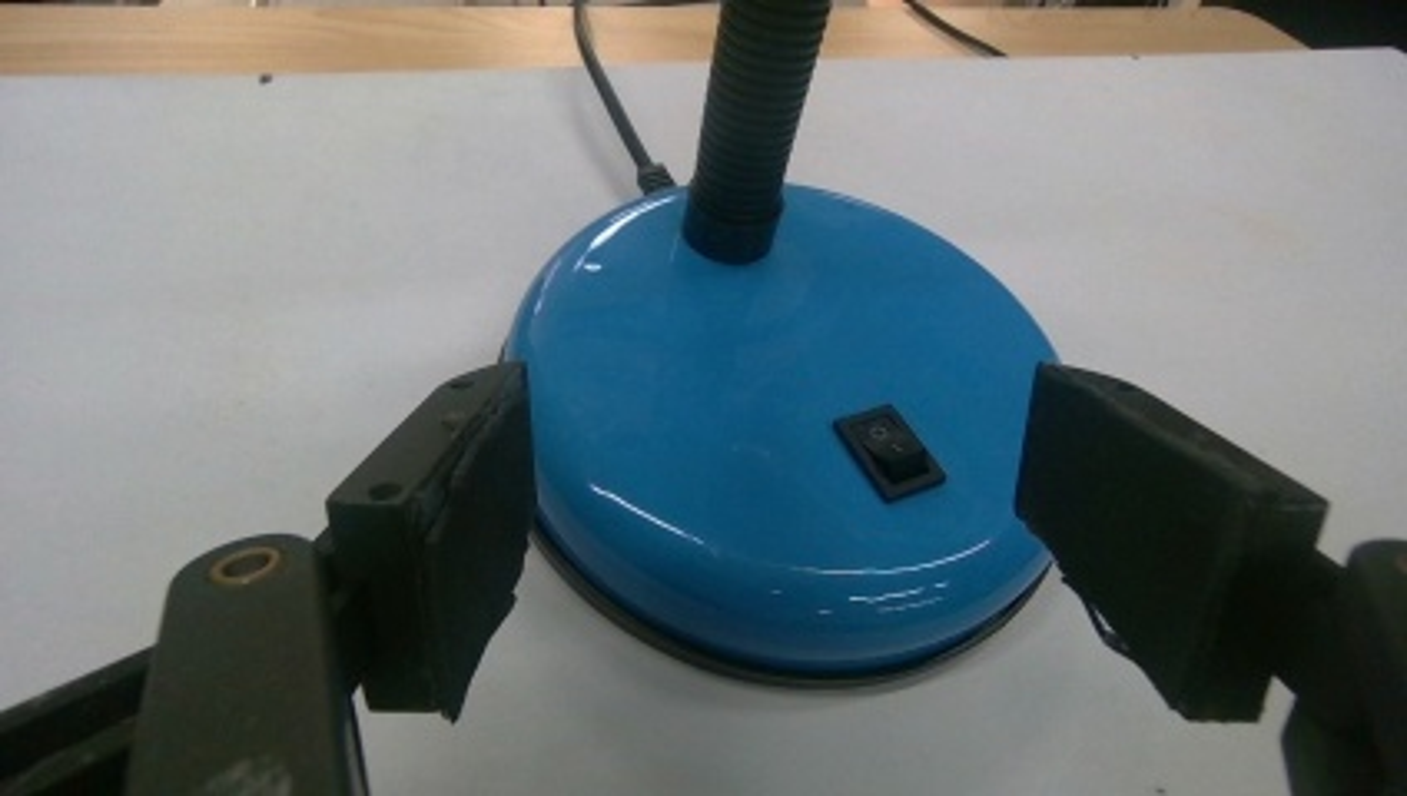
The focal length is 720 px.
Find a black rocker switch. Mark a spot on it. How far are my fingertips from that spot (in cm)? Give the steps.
Where the fingertips would meet: pixel (768, 411), depth: about 11.2 cm
Black rocker switch: pixel (900, 469), depth: about 14.3 cm
Forward = object depth - fingertip depth = 14.3 - 11.2 = 3.1 cm
Right of the fingertips: about 2.9 cm
Down from the fingertips: about 1.2 cm
Straight-line distance = sqrt(forward^2 + right^2 + down^2) = sqrt(3.1^2 + 2.9^2 + 1.2^2) = 4.4 cm
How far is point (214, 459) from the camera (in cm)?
15.5
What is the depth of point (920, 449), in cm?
14.4
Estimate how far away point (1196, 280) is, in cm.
24.7
